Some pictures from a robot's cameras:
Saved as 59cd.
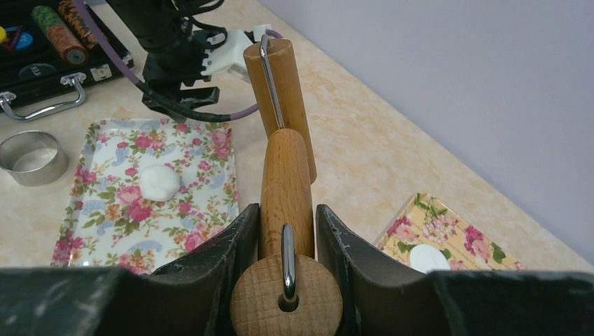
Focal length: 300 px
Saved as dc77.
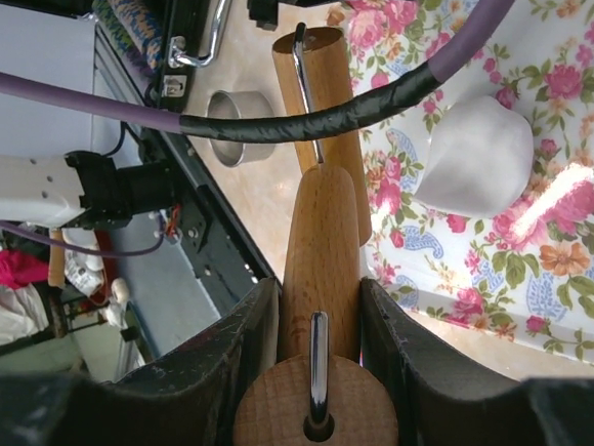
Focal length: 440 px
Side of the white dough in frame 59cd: left.
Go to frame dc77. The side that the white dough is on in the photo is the right.
